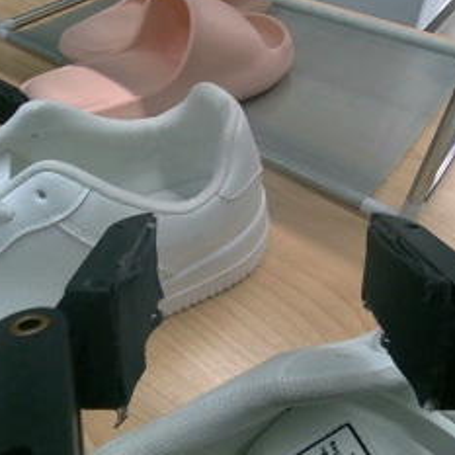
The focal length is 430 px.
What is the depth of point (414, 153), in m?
0.327
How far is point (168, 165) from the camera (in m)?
0.257
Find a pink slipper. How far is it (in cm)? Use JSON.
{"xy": [202, 43], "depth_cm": 32.9}
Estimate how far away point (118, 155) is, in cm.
23.5
